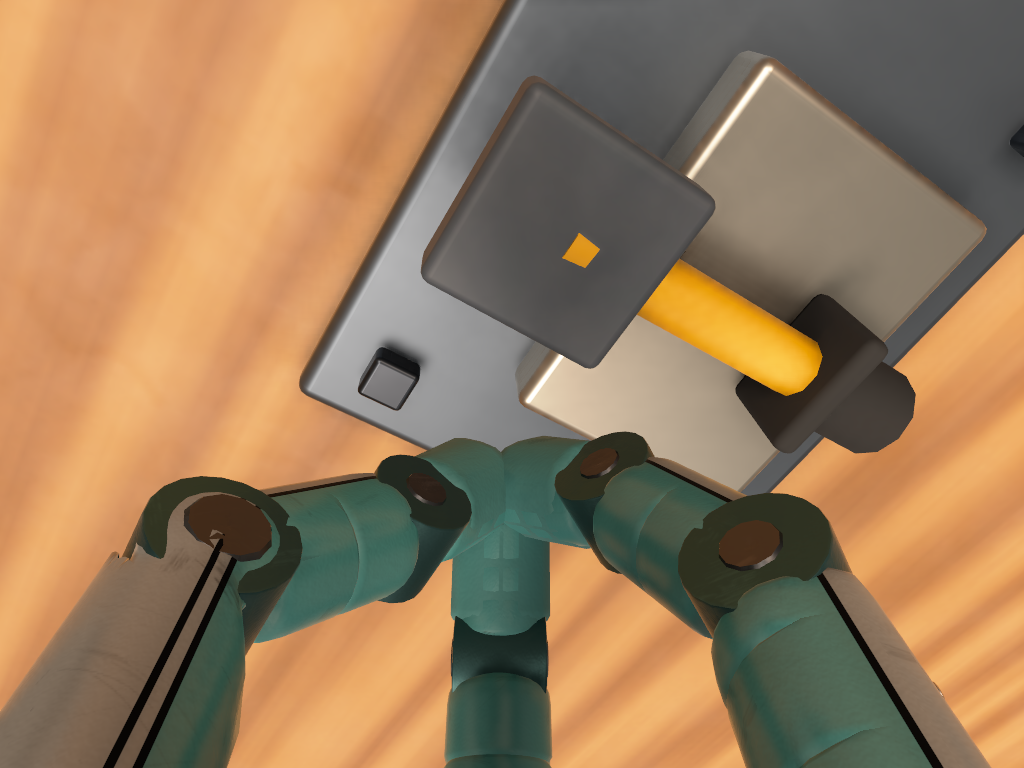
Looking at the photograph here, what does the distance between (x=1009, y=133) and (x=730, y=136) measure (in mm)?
96

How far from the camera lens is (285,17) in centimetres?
19.8

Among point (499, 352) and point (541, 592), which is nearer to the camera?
point (541, 592)

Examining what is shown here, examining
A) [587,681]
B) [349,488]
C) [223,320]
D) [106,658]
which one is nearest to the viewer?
[106,658]

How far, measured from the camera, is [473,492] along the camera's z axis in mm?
119

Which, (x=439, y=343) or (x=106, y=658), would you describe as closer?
(x=106, y=658)

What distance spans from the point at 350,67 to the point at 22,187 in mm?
108

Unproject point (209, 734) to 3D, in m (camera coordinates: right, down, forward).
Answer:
(-0.027, 0.031, 0.063)

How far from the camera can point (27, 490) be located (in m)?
0.273

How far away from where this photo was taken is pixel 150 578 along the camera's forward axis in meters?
0.071

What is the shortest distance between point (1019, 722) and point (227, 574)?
471 millimetres

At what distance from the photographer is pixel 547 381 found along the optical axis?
221 mm

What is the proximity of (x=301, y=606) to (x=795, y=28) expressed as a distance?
0.638ft

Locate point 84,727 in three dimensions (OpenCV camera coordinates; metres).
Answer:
(-0.034, 0.027, 0.056)

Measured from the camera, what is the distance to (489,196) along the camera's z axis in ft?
0.520

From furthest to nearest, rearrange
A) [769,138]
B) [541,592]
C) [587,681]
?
[587,681] > [769,138] > [541,592]

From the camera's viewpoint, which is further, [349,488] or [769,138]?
[769,138]

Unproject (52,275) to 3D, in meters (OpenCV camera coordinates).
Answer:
(-0.149, -0.035, 0.231)

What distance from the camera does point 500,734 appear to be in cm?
11.7

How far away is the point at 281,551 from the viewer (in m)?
0.084

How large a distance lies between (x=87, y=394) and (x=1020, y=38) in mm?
316

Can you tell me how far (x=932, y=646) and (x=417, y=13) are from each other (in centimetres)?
36.6

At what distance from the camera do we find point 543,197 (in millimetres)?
159
